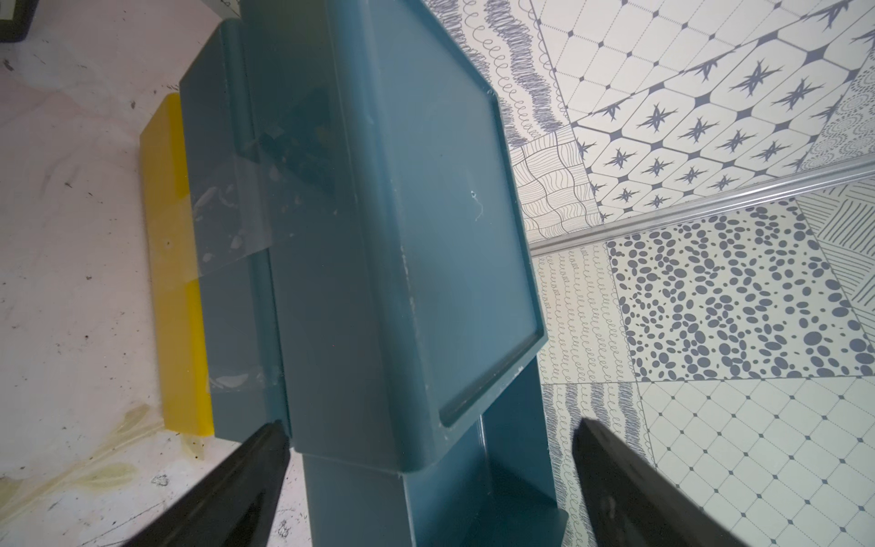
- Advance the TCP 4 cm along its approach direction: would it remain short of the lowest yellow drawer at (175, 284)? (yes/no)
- Yes.
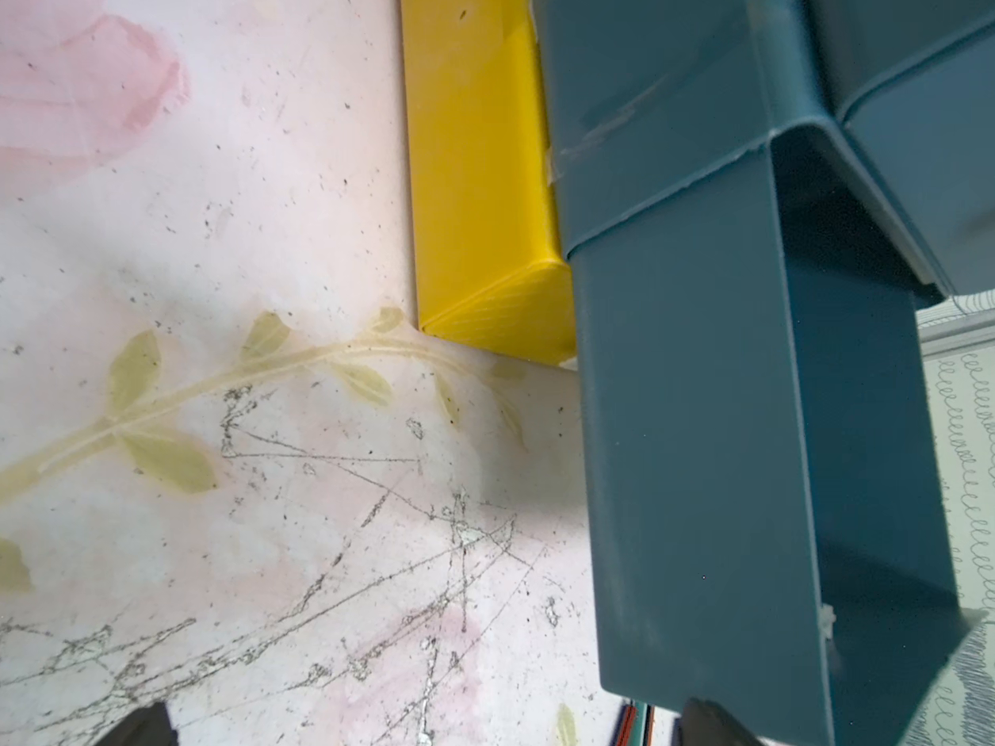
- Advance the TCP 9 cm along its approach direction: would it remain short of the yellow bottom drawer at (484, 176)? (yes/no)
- Yes.
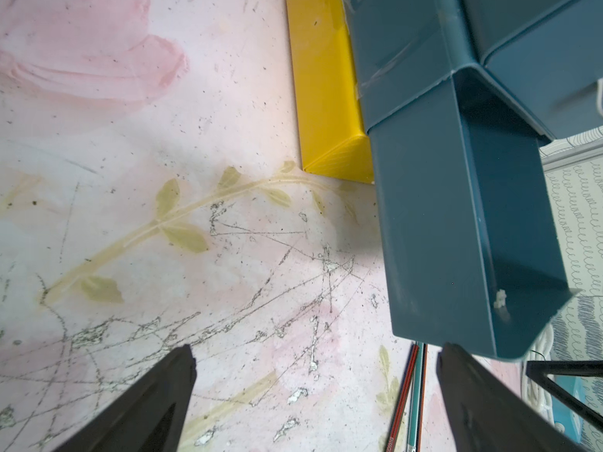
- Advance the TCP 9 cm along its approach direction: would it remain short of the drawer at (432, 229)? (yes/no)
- No.
